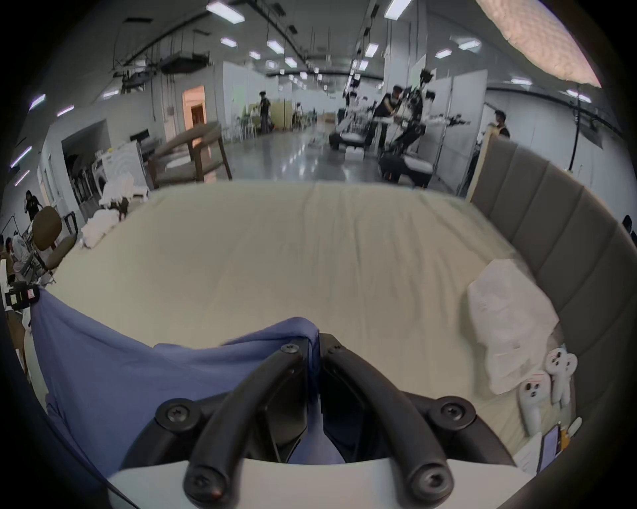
Looking at this photo, what's the depth of point (346, 356), in meters?

0.08 m

Which would the camera see as farther away: point (311, 139) or point (382, 121)?

point (311, 139)

Hey, which is nearer the camera, point (303, 116) or point (403, 230)?

point (403, 230)

distance from camera to point (191, 110), in meters?

4.44 m

the depth at point (234, 168), in meters?

2.74 m

Measure point (311, 139) to point (234, 168), straight line. (Unit: meters)

2.72 m

